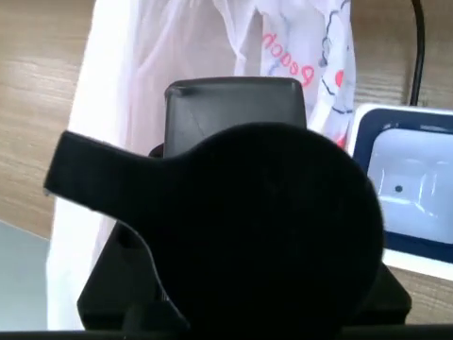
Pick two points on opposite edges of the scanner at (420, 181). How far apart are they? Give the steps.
True size ≈ 10.7 cm
Opposite edges: (420, 108), (420, 273)
Apparent size = 273 - 108 = 165 px
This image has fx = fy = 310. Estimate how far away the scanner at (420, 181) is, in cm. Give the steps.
Depth = focal length × true size / apparent size = 310 × 10.7 / 165 = 20.1 cm
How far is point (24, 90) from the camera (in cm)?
40.4
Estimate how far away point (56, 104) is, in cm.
38.4
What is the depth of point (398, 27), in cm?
26.8
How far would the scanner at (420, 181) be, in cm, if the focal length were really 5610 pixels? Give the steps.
Depth = focal length × true size / apparent size = 5610 × 10.7 / 165 = 363.8 cm
